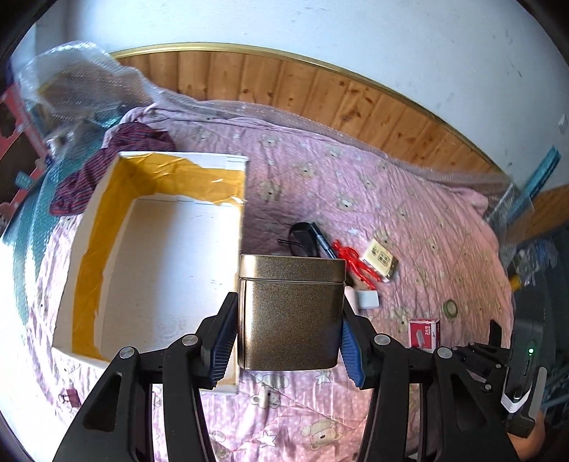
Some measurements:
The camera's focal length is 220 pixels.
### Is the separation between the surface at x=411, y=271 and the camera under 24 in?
yes

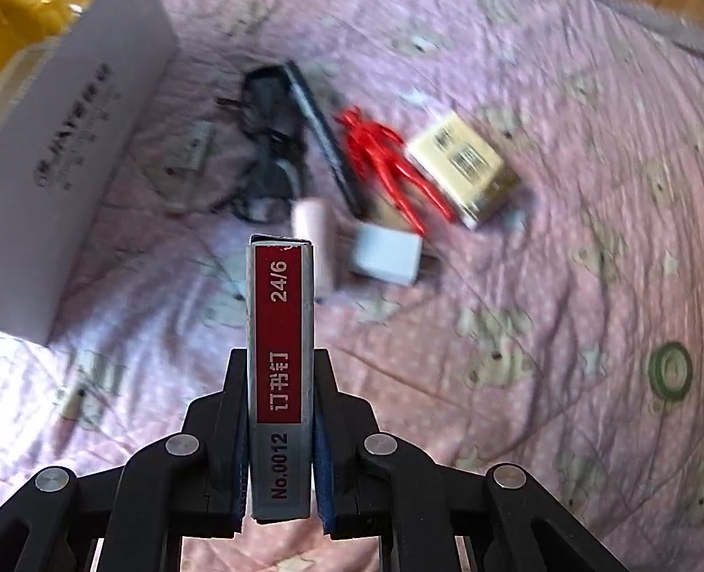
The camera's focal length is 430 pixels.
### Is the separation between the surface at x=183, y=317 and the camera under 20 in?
yes

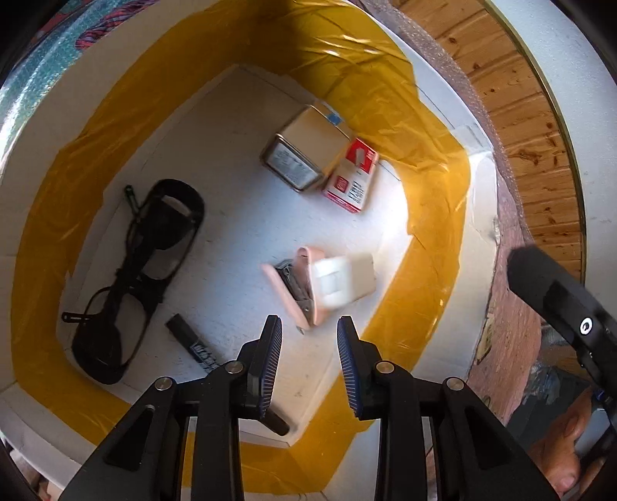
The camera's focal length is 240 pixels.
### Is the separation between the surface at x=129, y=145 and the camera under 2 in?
no

